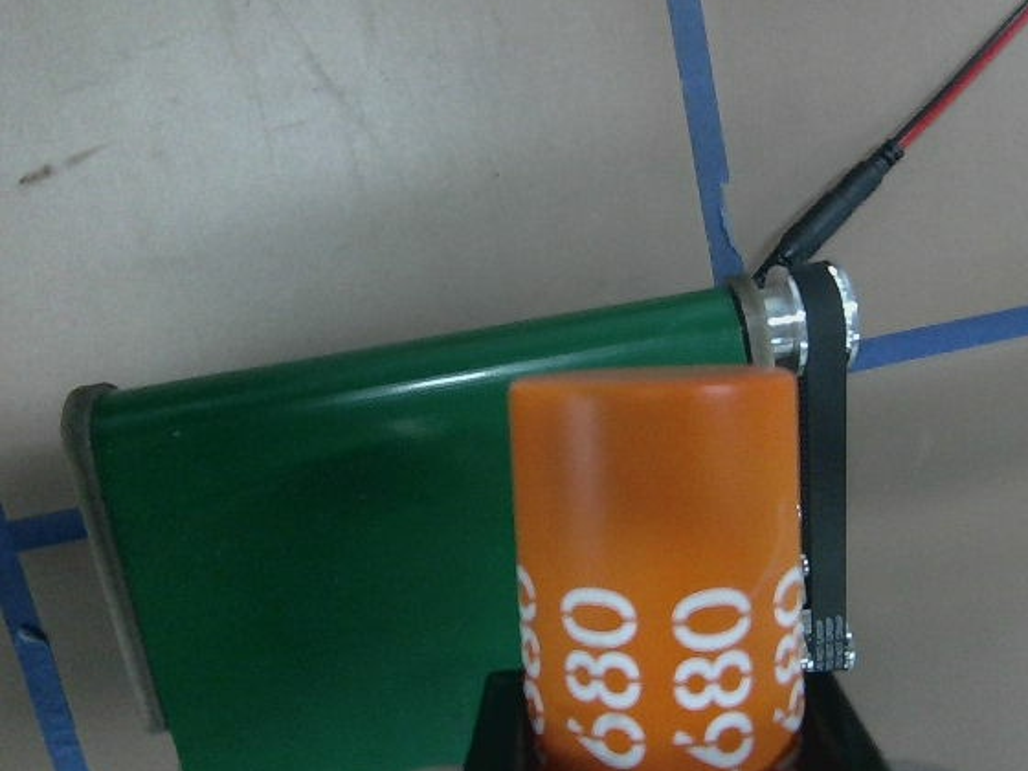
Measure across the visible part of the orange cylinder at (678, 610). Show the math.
True size ≈ 4.3 cm
Opposite edges: (521, 616), (801, 606)
Apparent size = √((801 - 521)² + (616 - 606)²) = 280 px
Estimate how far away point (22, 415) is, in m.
0.26
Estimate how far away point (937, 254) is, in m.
0.27
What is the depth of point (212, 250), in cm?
25.2
